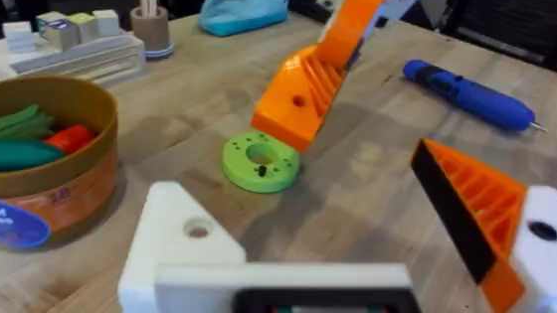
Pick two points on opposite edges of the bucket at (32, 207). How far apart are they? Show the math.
Actual span ≈ 15.4 cm
Edges: (22, 78), (22, 247)
Span in pixels = 247 - 78 = 169 px
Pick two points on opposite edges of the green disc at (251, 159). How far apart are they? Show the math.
Actual span ≈ 8.9 cm
Edges: (224, 145), (294, 181)
Span in pixels = √((294 - 224)² + (181 - 145)²) = 79 px
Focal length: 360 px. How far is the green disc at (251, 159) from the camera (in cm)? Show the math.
Distance from the camera = focal length · actual span / span in pixels = 360 · 8.9 / 79 = 40.6 cm
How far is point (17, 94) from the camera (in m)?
0.341
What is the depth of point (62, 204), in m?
0.283
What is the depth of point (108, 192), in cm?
33.3
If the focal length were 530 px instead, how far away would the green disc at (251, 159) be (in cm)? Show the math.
Distance from the camera = focal length · actual span / span in pixels = 530 · 8.9 / 79 = 59.7 cm
